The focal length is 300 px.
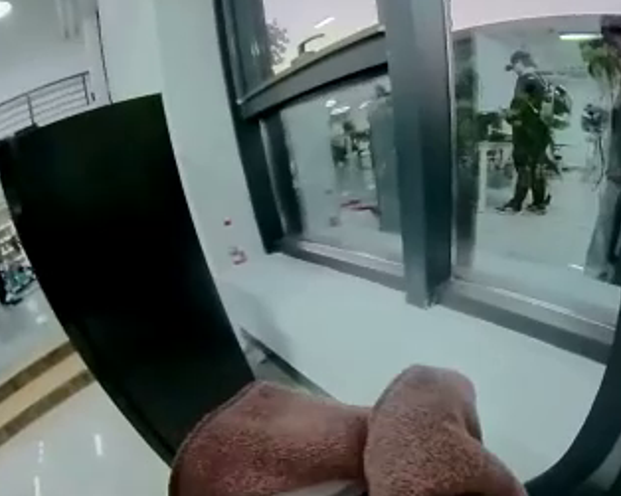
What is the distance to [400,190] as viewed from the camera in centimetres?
73.0

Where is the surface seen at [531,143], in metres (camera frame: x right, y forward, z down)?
(0.436, 0.527, -0.250)

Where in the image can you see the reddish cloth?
(360, 427)

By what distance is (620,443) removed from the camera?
0.135 metres

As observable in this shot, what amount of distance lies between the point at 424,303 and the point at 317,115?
2.608ft

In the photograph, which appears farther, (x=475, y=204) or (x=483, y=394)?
(x=475, y=204)

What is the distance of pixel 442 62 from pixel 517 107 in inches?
7.92

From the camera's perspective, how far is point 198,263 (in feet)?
2.773

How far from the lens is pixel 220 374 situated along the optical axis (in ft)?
2.979

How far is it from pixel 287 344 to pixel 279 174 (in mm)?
812

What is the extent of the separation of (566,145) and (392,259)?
63.1cm

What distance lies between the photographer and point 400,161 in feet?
2.316

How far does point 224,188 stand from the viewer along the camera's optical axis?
4.637 ft

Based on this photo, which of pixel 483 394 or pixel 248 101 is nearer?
pixel 483 394

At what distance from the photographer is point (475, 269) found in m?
0.735

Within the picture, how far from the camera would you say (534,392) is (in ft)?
1.318

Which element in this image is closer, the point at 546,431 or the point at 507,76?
the point at 546,431

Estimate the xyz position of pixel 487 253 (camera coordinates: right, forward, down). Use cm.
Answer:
(44.8, 69.0, -0.4)
